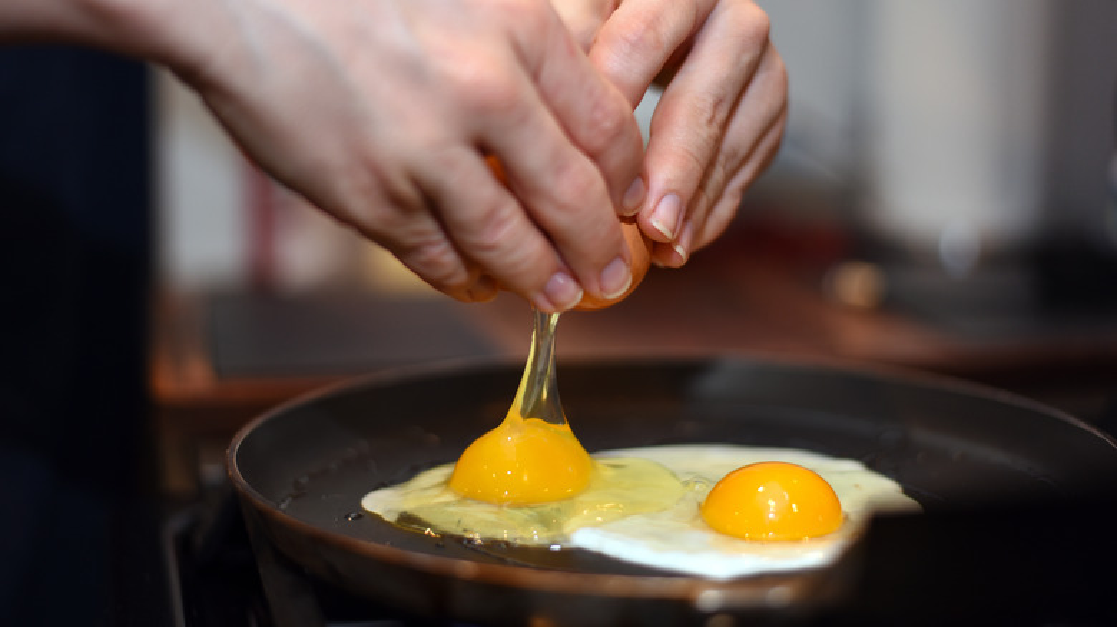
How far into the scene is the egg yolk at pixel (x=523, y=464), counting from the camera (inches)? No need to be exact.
18 inches

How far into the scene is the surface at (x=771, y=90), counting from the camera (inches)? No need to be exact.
19 inches

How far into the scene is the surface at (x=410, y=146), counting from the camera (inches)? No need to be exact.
15 inches

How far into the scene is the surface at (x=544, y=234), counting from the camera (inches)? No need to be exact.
16 inches

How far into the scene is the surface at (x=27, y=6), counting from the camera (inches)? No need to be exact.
15 inches

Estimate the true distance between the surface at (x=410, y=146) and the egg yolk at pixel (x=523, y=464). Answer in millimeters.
116 millimeters

